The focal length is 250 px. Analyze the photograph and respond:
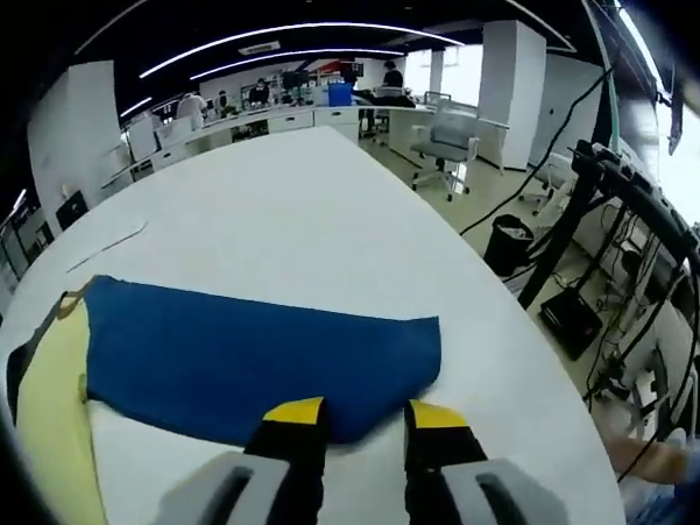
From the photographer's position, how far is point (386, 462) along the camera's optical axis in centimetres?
9.2

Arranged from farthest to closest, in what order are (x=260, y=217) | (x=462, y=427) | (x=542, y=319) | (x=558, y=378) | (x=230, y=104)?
(x=230, y=104) > (x=542, y=319) > (x=260, y=217) > (x=558, y=378) > (x=462, y=427)

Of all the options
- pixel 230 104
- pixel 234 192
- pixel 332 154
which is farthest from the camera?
pixel 230 104

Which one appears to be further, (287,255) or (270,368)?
(287,255)

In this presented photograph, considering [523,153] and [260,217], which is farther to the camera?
[523,153]

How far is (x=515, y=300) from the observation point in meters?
0.19

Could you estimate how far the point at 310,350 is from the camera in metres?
0.15

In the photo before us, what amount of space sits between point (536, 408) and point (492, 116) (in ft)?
13.45

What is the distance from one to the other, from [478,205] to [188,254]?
2.28m

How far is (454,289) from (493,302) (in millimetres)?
37

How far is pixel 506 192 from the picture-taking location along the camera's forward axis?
231.4 centimetres

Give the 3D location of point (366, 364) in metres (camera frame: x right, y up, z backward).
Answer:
(0.009, -0.061, -0.137)

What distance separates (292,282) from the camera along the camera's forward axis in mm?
212

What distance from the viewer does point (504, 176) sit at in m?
2.75

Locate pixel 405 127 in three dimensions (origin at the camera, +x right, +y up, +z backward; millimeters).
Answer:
(650, 1657, -2616)

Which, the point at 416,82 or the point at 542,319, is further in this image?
the point at 416,82

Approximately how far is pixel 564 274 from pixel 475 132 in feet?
4.79

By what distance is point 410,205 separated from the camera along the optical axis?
31.3 cm

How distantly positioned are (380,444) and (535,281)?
484mm

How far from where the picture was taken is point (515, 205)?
6.831 ft

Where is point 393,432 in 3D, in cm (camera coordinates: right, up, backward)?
(2.3, -9.2, -11.0)

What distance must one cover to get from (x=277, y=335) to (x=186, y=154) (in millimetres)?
2331

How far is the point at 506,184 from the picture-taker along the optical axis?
98.95 inches
